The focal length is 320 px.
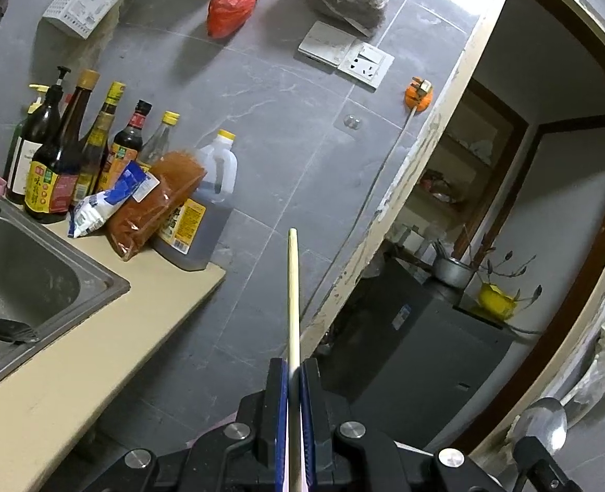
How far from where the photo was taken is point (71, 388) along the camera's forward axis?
213mm

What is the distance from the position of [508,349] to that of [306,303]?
3.243 ft

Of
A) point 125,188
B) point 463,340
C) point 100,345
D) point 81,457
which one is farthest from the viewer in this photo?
point 463,340

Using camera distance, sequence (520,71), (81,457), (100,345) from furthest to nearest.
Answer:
1. (520,71)
2. (81,457)
3. (100,345)

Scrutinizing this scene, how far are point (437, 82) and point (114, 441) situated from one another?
1333mm

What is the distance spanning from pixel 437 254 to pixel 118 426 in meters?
1.42

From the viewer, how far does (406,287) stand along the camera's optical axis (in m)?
1.20

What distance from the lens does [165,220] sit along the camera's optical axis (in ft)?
1.76

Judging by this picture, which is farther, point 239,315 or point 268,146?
point 239,315

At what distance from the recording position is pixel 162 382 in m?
0.71

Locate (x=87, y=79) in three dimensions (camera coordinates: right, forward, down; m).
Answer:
(-0.339, 0.382, -0.284)

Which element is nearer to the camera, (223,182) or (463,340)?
(223,182)

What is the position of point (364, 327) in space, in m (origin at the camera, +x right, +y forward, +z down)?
(0.276, 1.370, 0.354)

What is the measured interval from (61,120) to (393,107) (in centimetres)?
60.1

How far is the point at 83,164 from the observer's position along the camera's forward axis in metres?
0.47

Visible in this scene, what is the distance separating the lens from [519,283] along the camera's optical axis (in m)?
1.25

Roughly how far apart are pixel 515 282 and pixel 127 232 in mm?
1533

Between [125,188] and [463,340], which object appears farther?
[463,340]

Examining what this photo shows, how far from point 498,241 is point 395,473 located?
1888mm

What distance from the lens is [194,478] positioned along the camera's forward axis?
5.5 cm

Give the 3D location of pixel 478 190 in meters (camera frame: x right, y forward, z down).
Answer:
(1.119, 1.816, -0.382)

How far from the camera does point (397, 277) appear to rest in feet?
4.33

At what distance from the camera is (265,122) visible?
0.58 m
